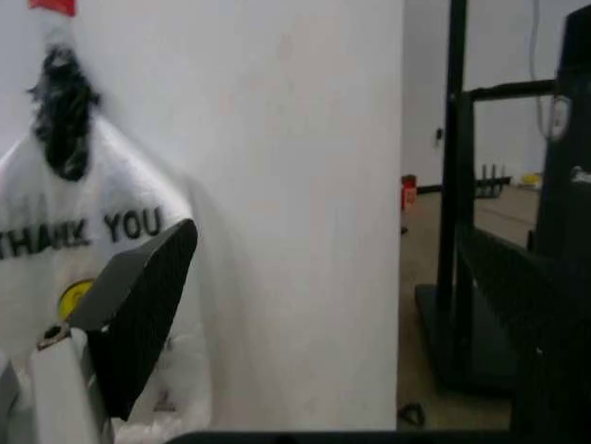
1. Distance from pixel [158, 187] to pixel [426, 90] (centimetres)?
239.8 cm
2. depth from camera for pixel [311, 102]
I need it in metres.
0.487 m
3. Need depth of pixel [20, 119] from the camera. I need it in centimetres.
42.2 cm
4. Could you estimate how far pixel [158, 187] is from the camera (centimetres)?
43.1 cm
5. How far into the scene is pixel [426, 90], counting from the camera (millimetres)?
2378 mm
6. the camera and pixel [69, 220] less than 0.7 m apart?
yes
